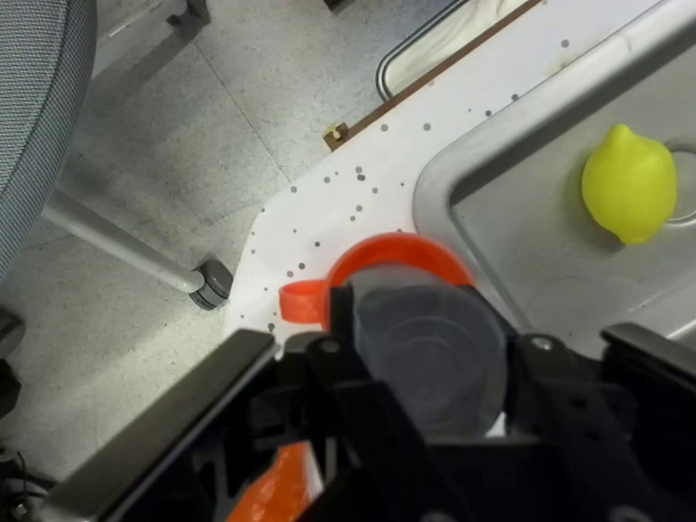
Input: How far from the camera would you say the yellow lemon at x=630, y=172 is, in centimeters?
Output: approx. 24.2 cm
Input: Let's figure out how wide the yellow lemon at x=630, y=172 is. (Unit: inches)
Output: approx. 1.8 in
